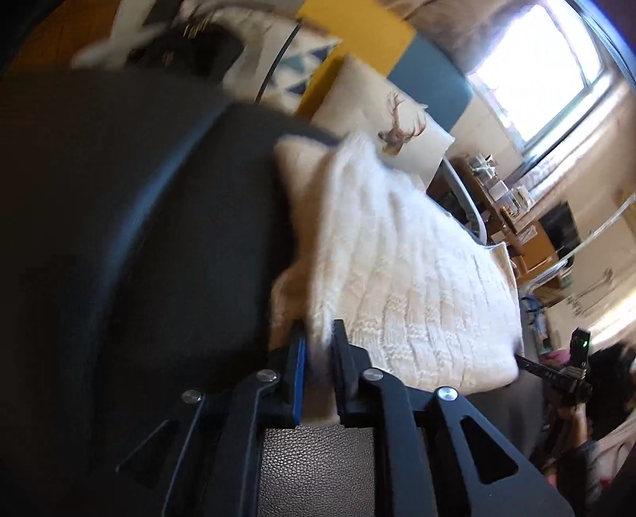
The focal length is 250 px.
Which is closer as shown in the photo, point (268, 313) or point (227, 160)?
point (268, 313)

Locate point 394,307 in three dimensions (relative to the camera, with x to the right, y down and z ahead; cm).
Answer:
(5.4, 2.8, 15.5)

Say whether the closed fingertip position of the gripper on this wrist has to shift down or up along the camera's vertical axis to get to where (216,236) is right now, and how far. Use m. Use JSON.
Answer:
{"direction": "up", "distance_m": 0.053}

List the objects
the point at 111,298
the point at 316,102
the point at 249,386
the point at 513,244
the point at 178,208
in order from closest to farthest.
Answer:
1. the point at 249,386
2. the point at 111,298
3. the point at 178,208
4. the point at 316,102
5. the point at 513,244

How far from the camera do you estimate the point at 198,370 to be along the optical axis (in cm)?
10.2

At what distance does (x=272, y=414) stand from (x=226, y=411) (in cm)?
1.6

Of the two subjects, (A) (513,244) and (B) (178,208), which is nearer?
(B) (178,208)

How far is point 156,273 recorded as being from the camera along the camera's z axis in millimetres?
113

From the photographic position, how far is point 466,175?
114.3 cm

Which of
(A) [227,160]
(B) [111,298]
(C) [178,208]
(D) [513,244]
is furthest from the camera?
(D) [513,244]

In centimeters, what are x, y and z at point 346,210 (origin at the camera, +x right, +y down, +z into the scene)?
(2.3, -3.9, 16.8)

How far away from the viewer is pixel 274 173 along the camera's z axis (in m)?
0.203

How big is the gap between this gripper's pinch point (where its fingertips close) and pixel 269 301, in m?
0.031

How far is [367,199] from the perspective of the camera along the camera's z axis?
0.619 ft

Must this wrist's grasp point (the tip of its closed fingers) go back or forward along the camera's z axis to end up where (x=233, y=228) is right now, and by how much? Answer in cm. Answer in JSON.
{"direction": "forward", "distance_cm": 2.3}

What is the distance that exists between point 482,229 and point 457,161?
32.50 inches

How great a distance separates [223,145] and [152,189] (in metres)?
0.084

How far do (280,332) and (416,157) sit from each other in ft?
2.682

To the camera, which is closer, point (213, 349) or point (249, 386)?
point (249, 386)

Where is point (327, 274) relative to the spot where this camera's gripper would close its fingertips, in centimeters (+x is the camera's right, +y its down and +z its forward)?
(0.7, -3.0, -0.1)

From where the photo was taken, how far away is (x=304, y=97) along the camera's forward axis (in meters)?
0.638

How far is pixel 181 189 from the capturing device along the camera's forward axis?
14.7 cm

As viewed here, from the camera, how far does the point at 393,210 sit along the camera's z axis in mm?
205

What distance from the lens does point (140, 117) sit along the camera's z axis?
0.505 feet

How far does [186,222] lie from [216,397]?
10.9 cm

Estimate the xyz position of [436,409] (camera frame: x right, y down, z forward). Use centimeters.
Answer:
(3.9, 4.6, 6.1)

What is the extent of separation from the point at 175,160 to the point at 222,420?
178 mm
